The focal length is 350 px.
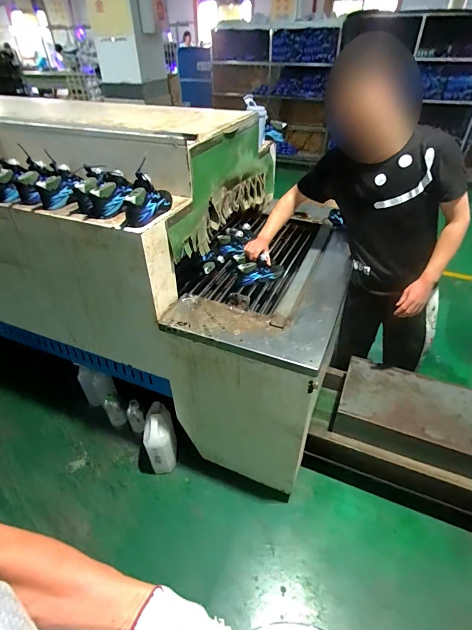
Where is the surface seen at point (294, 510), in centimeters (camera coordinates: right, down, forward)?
(24.2, 81.4, 144.7)

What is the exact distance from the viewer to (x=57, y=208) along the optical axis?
1020 millimetres

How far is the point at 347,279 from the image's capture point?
1.32 meters

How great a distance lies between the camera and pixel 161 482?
5.095 ft

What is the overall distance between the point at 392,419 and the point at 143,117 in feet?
5.13

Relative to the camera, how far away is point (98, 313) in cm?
121.9

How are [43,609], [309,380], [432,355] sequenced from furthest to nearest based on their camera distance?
[432,355] > [309,380] > [43,609]

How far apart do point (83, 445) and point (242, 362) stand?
1.09 meters

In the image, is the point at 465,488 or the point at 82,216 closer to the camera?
the point at 82,216

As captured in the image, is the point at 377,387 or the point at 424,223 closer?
the point at 424,223

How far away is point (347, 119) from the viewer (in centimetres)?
109.9

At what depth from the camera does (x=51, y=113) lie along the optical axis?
1671 millimetres

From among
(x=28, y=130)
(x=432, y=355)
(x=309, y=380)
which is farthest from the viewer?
(x=432, y=355)

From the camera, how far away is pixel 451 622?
1.21m

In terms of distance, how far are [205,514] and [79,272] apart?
1.11m

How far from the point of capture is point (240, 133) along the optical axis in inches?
51.25

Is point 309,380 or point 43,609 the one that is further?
point 309,380

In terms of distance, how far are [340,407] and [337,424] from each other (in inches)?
3.26

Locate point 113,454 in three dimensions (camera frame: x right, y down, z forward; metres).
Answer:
(-0.562, 0.643, 1.597)

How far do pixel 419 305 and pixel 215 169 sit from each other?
0.84 m

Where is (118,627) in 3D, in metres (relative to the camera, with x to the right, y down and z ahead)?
(-0.132, 0.350, 0.390)

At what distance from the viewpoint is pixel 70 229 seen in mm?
982

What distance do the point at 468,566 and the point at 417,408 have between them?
2.071ft
